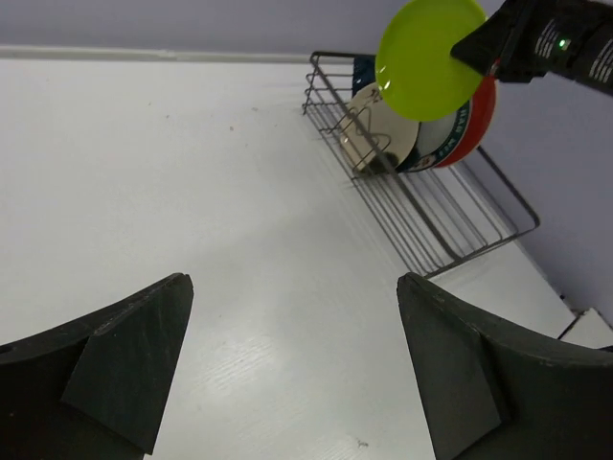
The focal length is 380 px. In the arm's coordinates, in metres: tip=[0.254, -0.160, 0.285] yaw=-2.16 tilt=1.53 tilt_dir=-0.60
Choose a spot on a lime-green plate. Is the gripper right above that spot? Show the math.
Lime-green plate: pixel (424, 83)
Going straight down, the gripper lands at: (191, 413)
Error right in the picture ≈ 0.193 m
Error up in the picture ≈ 0.362 m
Picture right, in the arm's axes = (cos(yaw), sin(yaw)) = (cos(-2.16), sin(-2.16)) = (-0.556, -0.831)
Picture up, in the arm's axes = (-sin(yaw), cos(yaw)) = (0.831, -0.556)
Move = error right · picture right + error up · picture up = 0.193 · (-0.556, -0.831) + 0.362 · (0.831, -0.556) = (0.194, -0.362) m
Target = tip + move = (0.254, -0.160) + (0.194, -0.362) = (0.448, -0.522) m
Length of the move = √(0.194² + (-0.362)²) = 0.411 m
Lined up (within 0.02 m)? 0.411 ≥ 0.02, so no
